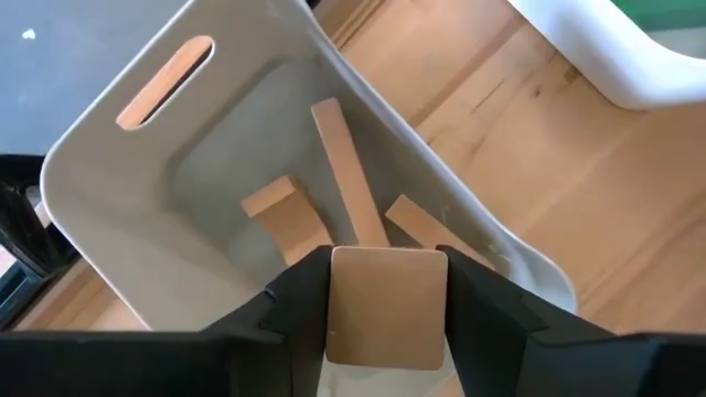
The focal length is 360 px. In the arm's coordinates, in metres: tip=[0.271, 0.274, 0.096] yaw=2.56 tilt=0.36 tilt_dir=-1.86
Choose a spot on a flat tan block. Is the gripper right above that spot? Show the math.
Flat tan block: pixel (385, 306)
Spot straight below the gripper: (388, 264)
Error right in the picture ≈ -0.001 m
Error up in the picture ≈ -0.006 m
Picture right, in the arm's axes = (cos(yaw), sin(yaw)) = (cos(2.56), sin(2.56)) = (-0.836, 0.549)
Picture up, in the arm's axes = (-sin(yaw), cos(yaw)) = (-0.549, -0.836)
Move = error right · picture right + error up · picture up = -0.001 · (-0.836, 0.549) + (-0.006) · (-0.549, -0.836) = (0.004, 0.004) m
Target = tip + move = (0.271, 0.274) + (0.004, 0.004) = (0.275, 0.278) m
Distance to move = √(0.004² + 0.004²) = 0.006 m
Lined up (within 0.02 m)? 0.006 < 0.02, so yes
